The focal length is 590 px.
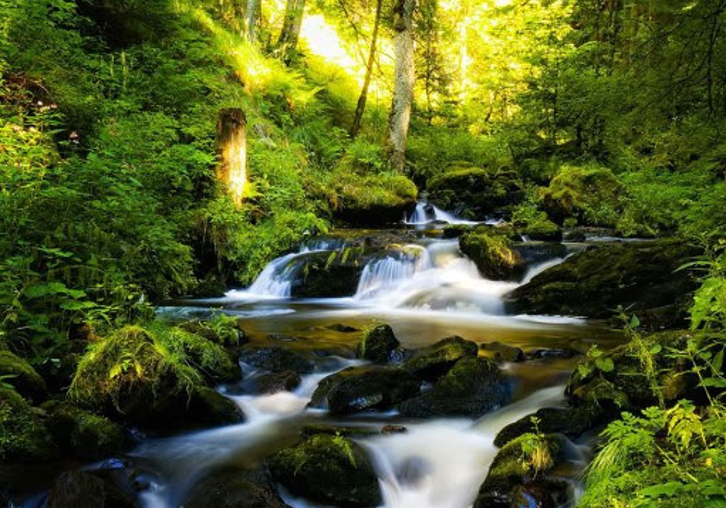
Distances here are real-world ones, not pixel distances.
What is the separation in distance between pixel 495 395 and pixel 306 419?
1751mm

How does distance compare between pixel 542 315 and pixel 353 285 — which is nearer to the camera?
pixel 542 315

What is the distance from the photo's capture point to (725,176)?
10587 millimetres

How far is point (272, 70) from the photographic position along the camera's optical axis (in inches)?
604

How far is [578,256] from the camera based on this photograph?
9.36 m

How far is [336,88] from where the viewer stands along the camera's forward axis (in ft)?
70.2

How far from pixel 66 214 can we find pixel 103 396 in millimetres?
2152

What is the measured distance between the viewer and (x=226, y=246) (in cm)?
1049

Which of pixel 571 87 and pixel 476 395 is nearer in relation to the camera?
pixel 476 395

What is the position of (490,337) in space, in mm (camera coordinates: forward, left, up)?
(7698, -1684, -1095)

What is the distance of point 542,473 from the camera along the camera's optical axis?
3824mm

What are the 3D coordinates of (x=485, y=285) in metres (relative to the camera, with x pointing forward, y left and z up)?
(10.10, -2.11, -0.55)

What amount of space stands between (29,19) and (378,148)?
338 inches

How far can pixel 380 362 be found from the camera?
21.5 feet

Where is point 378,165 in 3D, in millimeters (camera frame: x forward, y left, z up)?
(14929, -398, 2239)

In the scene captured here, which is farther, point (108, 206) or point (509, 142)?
point (509, 142)

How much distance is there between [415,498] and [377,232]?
9.15 m

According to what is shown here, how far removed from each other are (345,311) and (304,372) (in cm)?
313

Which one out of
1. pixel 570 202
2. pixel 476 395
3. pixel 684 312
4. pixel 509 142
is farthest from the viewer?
pixel 509 142

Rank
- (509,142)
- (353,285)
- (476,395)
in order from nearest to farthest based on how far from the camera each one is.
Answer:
(476,395), (353,285), (509,142)

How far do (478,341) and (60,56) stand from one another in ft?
27.1

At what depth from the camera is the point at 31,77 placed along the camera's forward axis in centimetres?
839

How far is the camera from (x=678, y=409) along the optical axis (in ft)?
8.33
